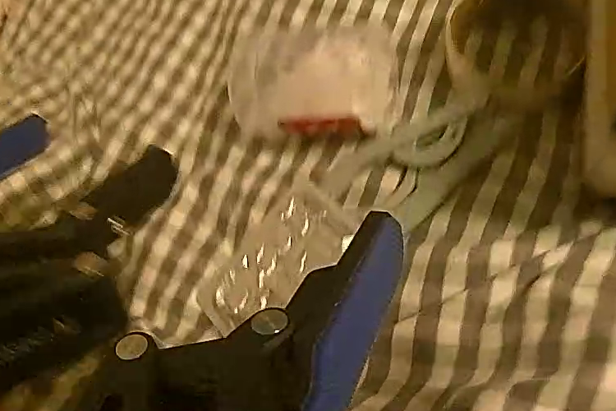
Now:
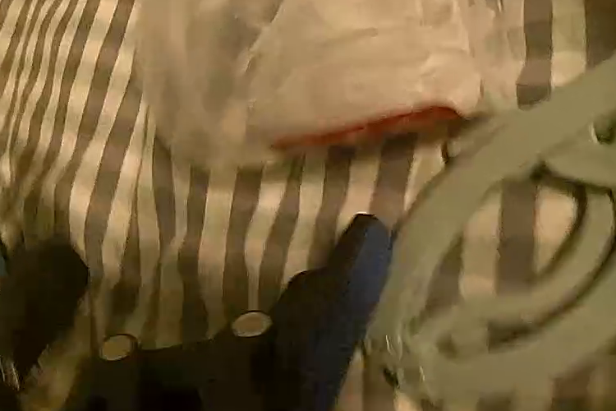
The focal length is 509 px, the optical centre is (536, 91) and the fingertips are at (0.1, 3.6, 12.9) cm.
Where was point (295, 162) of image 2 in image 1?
[283, 142]
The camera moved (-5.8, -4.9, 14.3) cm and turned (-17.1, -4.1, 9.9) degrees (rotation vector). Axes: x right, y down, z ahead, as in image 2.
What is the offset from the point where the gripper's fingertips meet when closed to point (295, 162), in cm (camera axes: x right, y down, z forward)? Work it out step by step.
In image 1: (283, 142)
Lens distortion: too large to triangulate
Depth by eye ≈ 13.5 cm
Right of the camera ≈ -7.0 cm
Down from the camera ≈ 2.0 cm
Offset = (right, down, depth) - fingertips = (-7.0, 2.0, 13.5) - (0.1, 3.6, 12.9) = (-7.1, -1.6, 0.6) cm
If I closed now, would that point be between the fingertips? no
